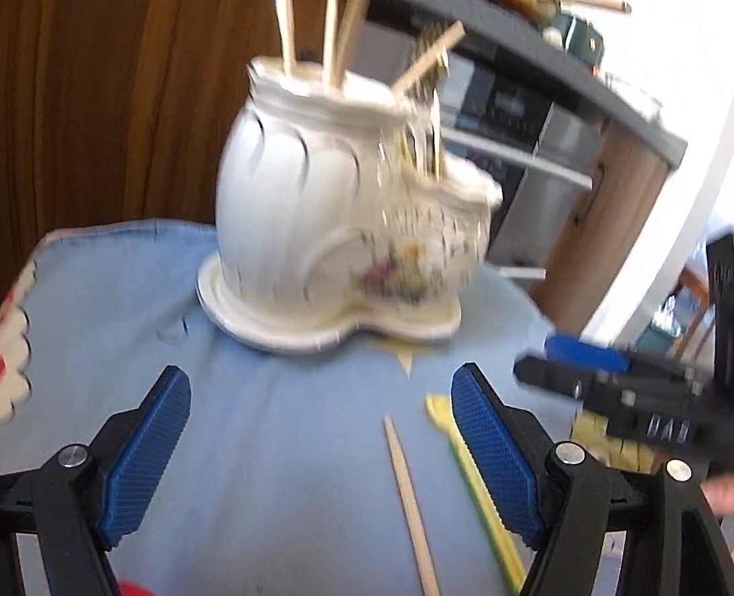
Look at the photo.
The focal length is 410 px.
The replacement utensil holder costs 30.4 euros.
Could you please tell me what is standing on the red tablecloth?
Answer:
The tablecloth is actually blue; a ceramic holder stands there.
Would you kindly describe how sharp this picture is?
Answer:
The picture is rather soft and blurry, especially around the items in the background.
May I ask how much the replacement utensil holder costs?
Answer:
The replacement utensil holder costs 30.4 euros.
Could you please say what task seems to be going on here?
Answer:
It looks as though a gripper is being used to pick up thin sticks and place them in a container, or to take them out.
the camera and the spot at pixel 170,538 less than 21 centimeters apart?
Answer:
Yes
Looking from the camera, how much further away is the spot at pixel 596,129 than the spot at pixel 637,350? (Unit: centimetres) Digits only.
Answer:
46.6
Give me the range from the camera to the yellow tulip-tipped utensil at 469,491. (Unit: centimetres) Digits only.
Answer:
20.1
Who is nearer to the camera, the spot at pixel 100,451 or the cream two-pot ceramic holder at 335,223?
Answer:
spot at pixel 100,451
